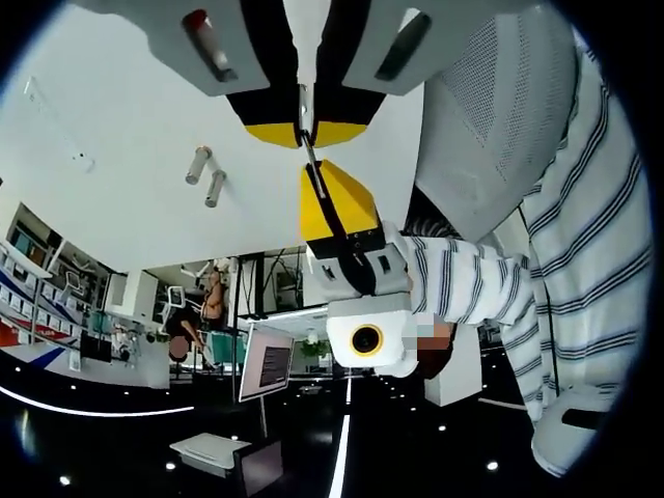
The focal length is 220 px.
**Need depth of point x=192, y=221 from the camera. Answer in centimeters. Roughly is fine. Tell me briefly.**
Close to 44 centimeters.

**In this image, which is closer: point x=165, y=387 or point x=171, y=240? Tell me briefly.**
Point x=171, y=240, by the look of it.

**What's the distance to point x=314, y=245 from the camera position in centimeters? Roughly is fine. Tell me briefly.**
I'd estimate 15 centimeters.

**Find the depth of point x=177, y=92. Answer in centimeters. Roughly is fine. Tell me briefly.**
Maybe 19 centimeters.

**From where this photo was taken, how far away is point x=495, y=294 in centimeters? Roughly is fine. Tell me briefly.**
Approximately 22 centimeters.

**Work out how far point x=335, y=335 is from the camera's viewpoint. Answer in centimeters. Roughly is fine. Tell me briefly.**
Close to 17 centimeters.

